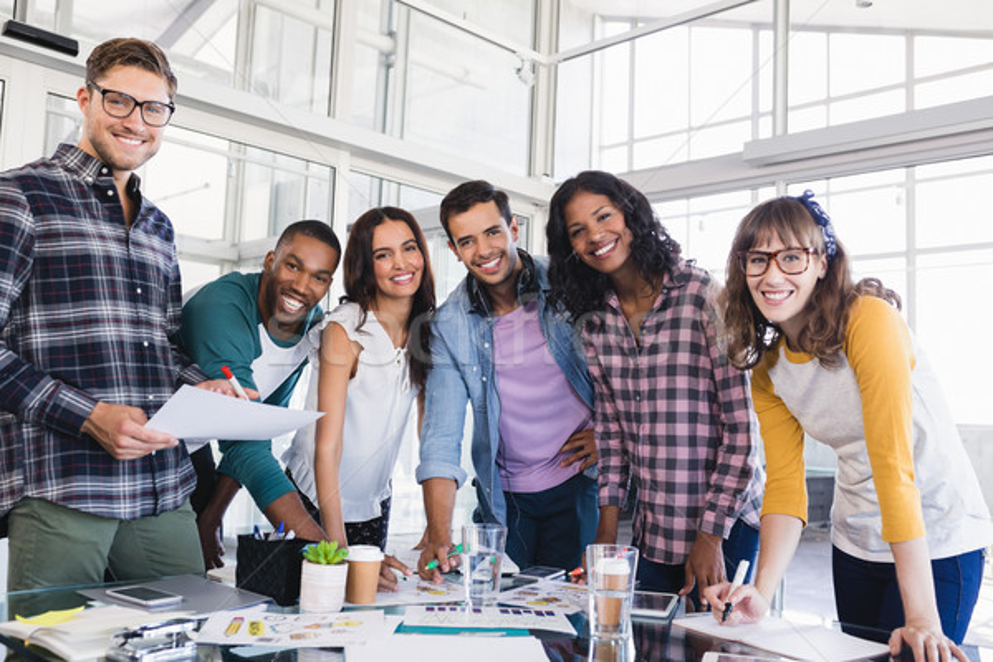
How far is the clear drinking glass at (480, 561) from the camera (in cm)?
126.3
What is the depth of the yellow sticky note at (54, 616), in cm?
105.6
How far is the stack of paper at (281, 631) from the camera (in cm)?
110.2
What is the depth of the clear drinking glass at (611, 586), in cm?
109.1
